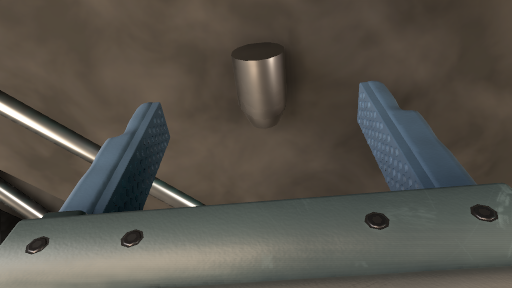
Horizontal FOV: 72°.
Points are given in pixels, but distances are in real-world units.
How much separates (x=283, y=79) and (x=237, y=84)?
0.086 feet

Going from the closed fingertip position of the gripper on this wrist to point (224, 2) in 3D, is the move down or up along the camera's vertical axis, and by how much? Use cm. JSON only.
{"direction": "up", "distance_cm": 6.3}

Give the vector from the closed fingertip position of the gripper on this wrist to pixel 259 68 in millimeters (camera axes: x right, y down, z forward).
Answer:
(0, -24, 21)

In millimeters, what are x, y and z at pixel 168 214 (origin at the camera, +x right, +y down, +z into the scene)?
(-20, 16, 78)

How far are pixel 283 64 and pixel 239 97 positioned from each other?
0.031 m

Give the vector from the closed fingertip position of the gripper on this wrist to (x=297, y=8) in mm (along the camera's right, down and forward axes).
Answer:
(21, -60, 32)

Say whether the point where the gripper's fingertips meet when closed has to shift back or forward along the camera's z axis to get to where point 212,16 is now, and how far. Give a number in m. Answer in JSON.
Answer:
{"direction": "forward", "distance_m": 0.034}

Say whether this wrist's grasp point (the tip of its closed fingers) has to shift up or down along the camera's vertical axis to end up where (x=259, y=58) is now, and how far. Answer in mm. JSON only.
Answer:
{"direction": "up", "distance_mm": 30}

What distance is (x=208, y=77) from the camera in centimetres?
21.8

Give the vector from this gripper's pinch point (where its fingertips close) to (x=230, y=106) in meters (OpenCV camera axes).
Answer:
(-0.019, -0.009, 0.066)

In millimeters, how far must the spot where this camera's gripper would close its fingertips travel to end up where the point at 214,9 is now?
73

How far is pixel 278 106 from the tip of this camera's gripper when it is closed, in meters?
0.039

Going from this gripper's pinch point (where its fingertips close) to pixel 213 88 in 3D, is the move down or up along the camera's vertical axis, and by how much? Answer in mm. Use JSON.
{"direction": "up", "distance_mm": 20}

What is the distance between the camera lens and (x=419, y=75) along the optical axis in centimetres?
21.7

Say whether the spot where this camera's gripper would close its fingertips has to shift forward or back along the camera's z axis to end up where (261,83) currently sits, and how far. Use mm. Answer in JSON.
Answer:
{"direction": "forward", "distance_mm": 26}

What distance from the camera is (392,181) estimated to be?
0.392 feet

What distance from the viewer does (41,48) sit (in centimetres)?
20.8

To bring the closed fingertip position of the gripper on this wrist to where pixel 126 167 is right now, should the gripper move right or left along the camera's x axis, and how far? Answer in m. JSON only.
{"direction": "left", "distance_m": 0.046}

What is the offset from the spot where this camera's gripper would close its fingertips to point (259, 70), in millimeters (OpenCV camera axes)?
(0, -23, 21)

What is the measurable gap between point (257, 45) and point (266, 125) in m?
0.047
